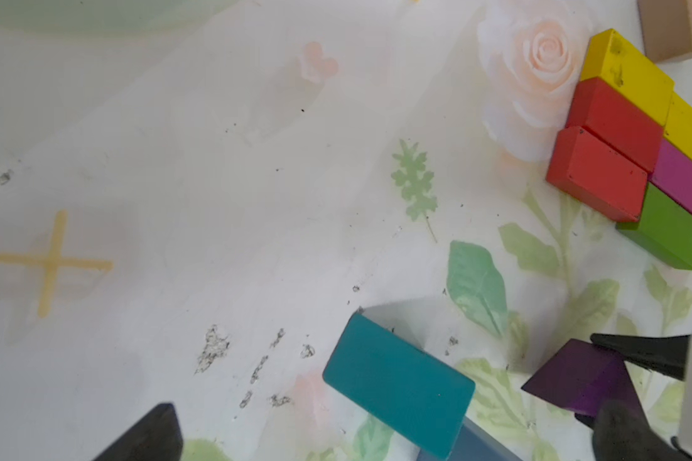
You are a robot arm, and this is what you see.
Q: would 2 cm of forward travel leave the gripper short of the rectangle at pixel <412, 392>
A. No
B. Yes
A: B
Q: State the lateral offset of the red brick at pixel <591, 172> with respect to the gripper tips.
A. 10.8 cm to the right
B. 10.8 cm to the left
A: A
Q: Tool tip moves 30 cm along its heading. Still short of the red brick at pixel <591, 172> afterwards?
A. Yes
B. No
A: B
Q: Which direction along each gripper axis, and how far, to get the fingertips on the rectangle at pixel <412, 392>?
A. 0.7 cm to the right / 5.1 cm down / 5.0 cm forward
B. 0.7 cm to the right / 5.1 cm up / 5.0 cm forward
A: A
